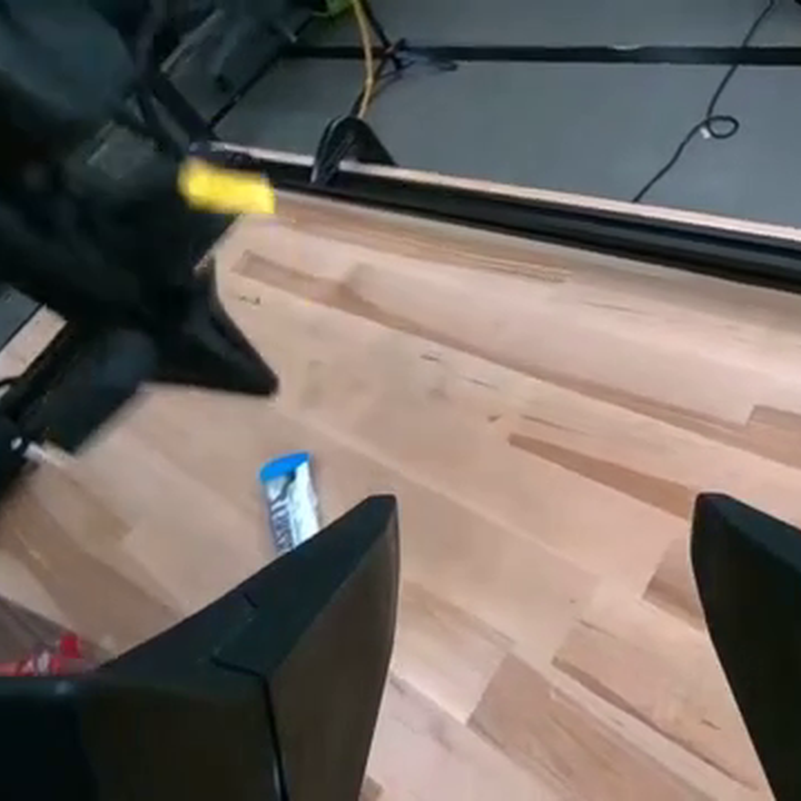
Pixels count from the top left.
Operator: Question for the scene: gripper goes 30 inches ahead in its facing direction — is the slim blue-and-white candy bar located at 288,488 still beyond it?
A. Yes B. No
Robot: B
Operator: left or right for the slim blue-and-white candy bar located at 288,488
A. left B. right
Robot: A
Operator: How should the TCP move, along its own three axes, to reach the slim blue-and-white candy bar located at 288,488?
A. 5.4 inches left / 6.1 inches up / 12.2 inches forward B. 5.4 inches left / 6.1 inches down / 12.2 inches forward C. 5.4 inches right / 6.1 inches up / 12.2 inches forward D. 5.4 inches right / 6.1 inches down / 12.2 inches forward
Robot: B
